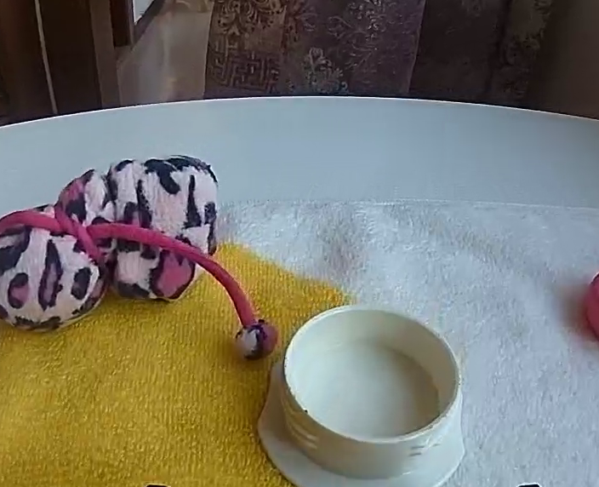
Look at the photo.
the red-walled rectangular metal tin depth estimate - no red-walled rectangular metal tin in this image
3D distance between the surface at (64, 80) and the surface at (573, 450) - 1.63 metres
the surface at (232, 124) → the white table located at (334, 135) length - 0.06 metres
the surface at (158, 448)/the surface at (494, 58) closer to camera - the surface at (158, 448)
